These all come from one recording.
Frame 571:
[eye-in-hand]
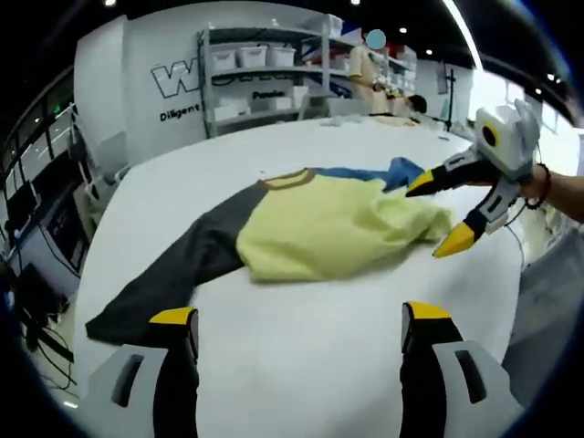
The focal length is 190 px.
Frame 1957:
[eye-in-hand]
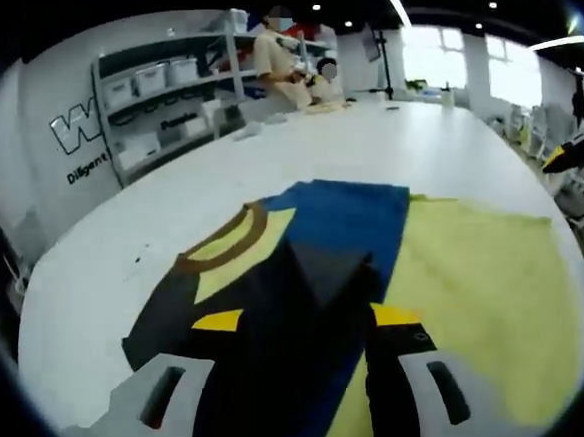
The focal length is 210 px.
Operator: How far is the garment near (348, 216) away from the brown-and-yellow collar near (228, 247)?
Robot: 13.8 cm
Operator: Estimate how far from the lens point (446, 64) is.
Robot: 316.3 cm
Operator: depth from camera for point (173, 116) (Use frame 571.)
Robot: 178.9 cm
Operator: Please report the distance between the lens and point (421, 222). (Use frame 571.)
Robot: 22.1 cm
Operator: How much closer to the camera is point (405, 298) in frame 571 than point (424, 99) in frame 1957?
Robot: 205.0 cm
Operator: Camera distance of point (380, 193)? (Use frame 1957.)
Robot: 25.2 cm
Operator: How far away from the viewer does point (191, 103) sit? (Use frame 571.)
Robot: 185.7 cm
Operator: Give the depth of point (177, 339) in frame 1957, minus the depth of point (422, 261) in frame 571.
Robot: -8.7 cm
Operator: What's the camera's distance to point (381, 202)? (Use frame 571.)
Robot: 26.8 cm
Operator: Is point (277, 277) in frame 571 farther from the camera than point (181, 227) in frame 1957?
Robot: No
